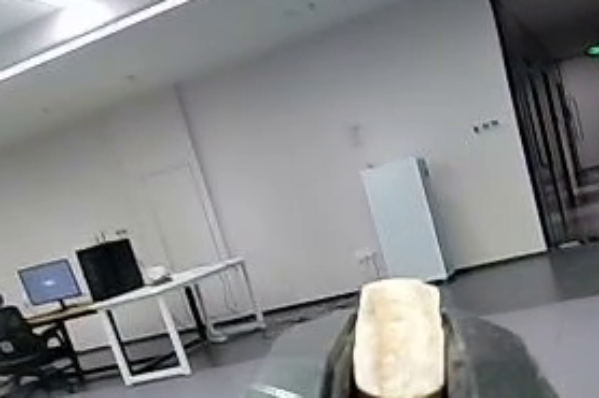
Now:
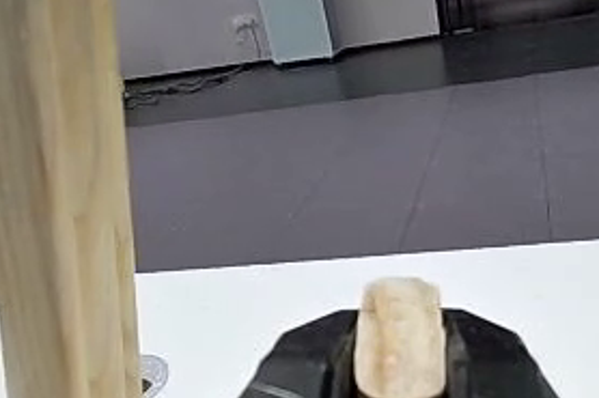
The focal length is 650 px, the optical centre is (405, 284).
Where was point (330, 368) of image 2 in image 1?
on the gripper
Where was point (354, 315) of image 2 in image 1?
on the gripper
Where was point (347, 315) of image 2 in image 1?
on the gripper
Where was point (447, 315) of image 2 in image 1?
on the gripper
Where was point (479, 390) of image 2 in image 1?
on the gripper
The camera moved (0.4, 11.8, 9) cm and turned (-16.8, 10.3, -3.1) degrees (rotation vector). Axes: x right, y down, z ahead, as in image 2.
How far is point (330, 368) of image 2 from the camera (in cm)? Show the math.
Same point in image 1: it moves with the camera, so can't triangulate
Estimated depth ≈ 7.9 cm
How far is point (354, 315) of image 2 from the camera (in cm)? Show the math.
Same point in image 1: it moves with the camera, so can't triangulate
Estimated depth ≈ 9.5 cm
